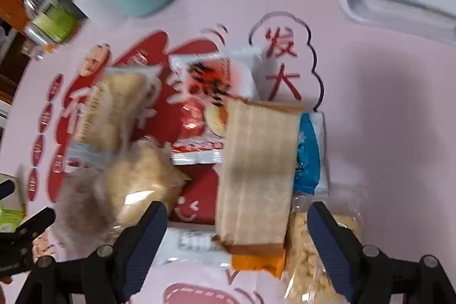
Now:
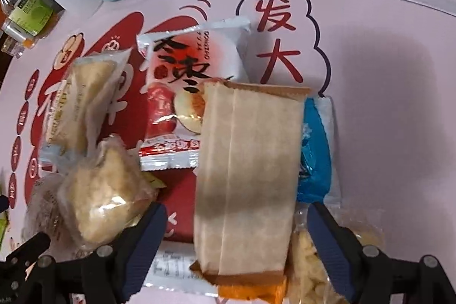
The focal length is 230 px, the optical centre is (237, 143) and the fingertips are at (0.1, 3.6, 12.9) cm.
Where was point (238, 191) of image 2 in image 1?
[251, 180]
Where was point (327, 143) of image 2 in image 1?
[317, 147]
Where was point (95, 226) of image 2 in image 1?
[130, 210]
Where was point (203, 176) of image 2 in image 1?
[225, 169]
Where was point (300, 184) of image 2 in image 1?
[296, 177]
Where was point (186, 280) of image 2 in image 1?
[205, 253]
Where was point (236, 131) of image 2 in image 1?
[251, 137]
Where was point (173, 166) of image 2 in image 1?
[200, 162]
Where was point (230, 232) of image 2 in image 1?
[245, 210]
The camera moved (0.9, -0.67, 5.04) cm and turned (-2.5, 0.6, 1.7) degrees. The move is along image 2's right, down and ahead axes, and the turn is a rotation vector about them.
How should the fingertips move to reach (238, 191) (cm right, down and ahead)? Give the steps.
In image 1: (251, 180)
Lens distortion: small
Corrected for the turn = (251, 180) rotated by (2.5, -0.6, -1.7) degrees = (249, 169)
Disparity in y = 169 - 191 = -22 px
Pixels from centre = 169 - 143 = 26 px
Depth = (focal length * move down - pixels from centre * move ahead) / disparity = (230 * (-0.67) - 26 * 5.04) / (-22) = (-154.1 - 131.04) / (-22) = -285.14 / (-22) = 13.0 cm
Right of the camera = (x - centre x) * depth / focal length = (238 - 237) * 13.0 / 230 = 0.1 cm
Down from the camera = (y - centre y) * depth / focal length = (191 - 143) * 13.0 / 230 = 2.7 cm
From the fingertips = (right, down, depth) - fingertips = (0.1, 2.7, 13.0) - (0.1, 3.6, 12.9) = (0.0, -0.9, 0.1) cm
Is that point where the fingertips would close? yes
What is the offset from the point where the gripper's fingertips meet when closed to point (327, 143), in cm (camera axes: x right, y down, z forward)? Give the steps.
In image 1: (317, 147)
Lens distortion: small
Corrected for the turn = (317, 147) rotated by (2.5, -0.6, -1.7) degrees = (314, 135)
Disparity in x = 314 - 327 = -13 px
Pixels from centre = 314 - 237 = 77 px
Depth = (focal length * move right - pixels from centre * move ahead) / disparity = (230 * 0.9 - 77 * 5.04) / (-13) = (207 - 388.08) / (-13) = -181.08 / (-13) = 13.9 cm
Right of the camera ≈ 5.8 cm
Down from the camera ≈ 0.0 cm
From the fingertips = (right, down, depth) - fingertips = (5.8, 0.0, 13.9) - (0.1, 3.6, 12.9) = (5.7, -3.6, 1.0) cm
Is that point where the fingertips would close? no
